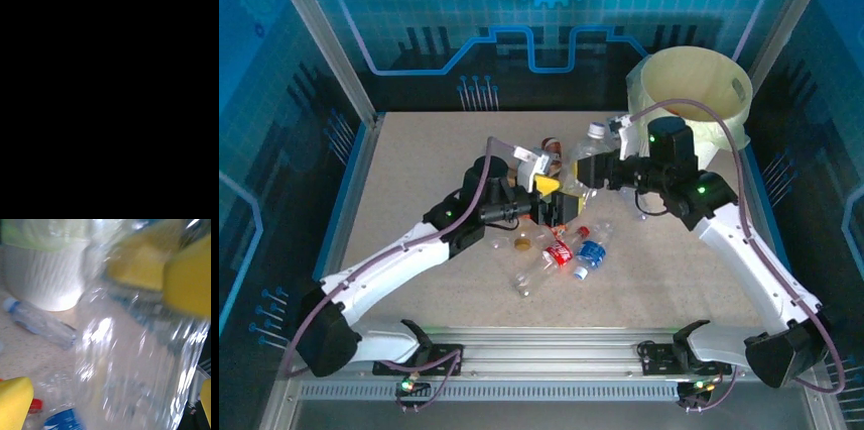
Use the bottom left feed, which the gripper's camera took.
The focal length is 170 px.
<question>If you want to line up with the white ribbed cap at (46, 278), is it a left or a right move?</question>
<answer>left</answer>
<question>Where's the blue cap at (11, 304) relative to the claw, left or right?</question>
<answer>left</answer>
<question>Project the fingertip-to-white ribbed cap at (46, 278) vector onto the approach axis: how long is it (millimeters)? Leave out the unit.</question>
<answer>325</answer>
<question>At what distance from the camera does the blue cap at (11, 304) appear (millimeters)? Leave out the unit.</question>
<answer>411</answer>
